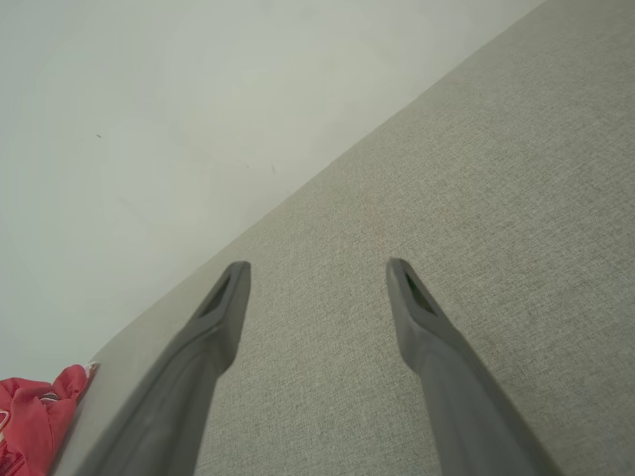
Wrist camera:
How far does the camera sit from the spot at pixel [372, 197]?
31.9 cm
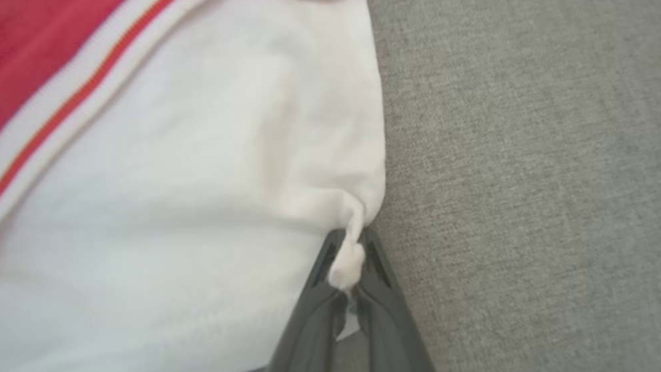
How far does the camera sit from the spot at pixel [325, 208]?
9.7 cm
